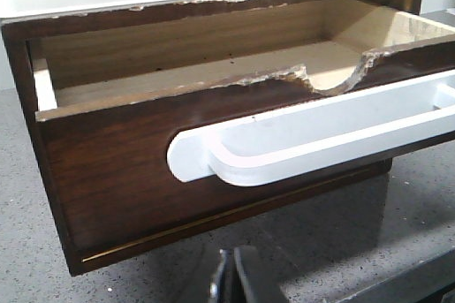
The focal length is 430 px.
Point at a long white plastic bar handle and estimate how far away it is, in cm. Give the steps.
Pixel: (327, 132)
Edges: (314, 102), (328, 166)
Apparent size = √((328 - 314)² + (166 - 102)²) = 66 px
True size ≈ 3.7 cm
Depth = focal length · true size / apparent size = 430 · 3.7 / 66 = 24.1 cm
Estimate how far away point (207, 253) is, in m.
0.106
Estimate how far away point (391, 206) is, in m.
0.446
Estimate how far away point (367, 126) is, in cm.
26.0
